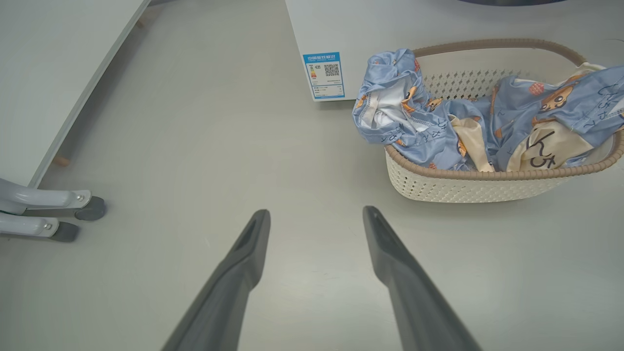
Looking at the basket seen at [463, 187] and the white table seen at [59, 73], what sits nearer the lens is the basket.
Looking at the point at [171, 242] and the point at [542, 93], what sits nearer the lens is the point at [542, 93].
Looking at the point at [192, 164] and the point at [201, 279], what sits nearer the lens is the point at [201, 279].
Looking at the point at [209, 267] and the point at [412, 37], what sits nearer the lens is the point at [412, 37].
